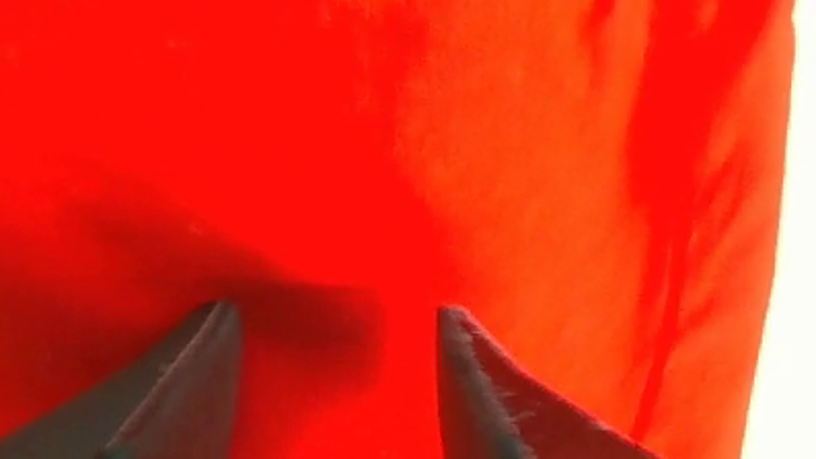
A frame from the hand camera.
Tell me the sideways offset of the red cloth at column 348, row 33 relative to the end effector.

Right 0.3 cm

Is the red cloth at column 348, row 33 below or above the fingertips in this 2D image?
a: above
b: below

a

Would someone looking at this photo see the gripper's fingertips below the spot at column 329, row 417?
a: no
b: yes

a

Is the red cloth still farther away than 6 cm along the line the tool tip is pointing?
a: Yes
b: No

b

